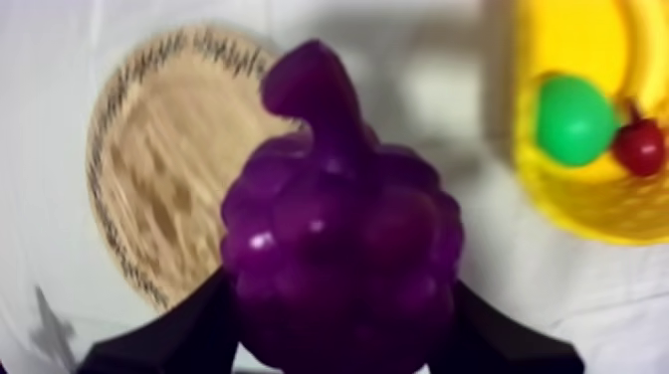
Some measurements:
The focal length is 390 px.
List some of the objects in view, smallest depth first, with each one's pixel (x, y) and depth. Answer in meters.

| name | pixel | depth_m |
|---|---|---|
| green ball | [576, 123] | 0.212 |
| yellow toy banana | [648, 79] | 0.217 |
| red toy cherry | [639, 145] | 0.219 |
| yellow basket | [621, 47] | 0.237 |
| round wooden plate | [175, 124] | 0.337 |

